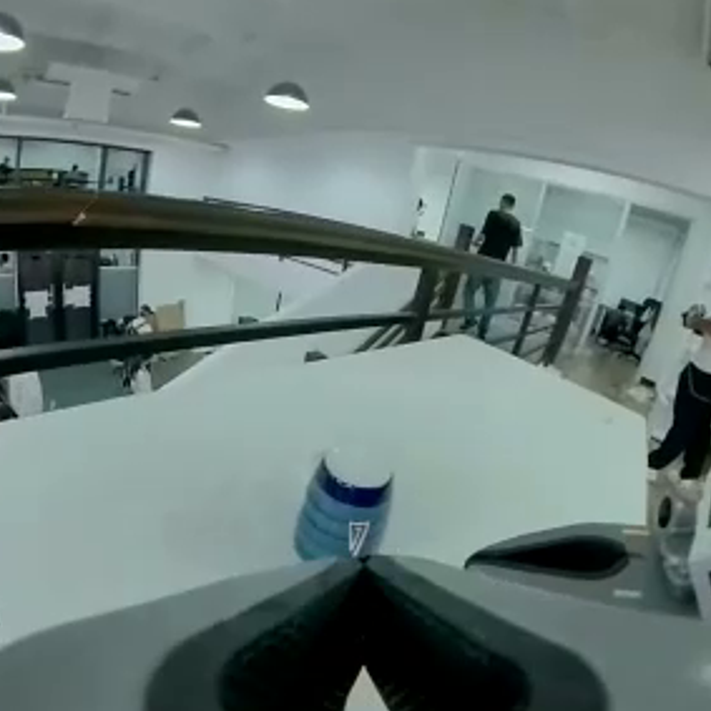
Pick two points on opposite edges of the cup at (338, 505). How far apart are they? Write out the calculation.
Actual size ≈ 6.5 cm
Edges: (306, 499), (387, 515)
Size in the image = sqrt((387 - 306)^2 + (515 - 499)^2) = 83 px
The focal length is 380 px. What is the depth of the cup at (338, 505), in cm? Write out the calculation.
Distance = focal length * actual size / size in the image = 380 * 6.5 / 83 = 29.8 cm
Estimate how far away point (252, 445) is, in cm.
44.4
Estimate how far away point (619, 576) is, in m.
0.166
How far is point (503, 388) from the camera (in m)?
0.857
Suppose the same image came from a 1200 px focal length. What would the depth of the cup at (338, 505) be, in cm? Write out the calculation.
Distance = focal length * actual size / size in the image = 1200 * 6.5 / 83 = 94.0 cm
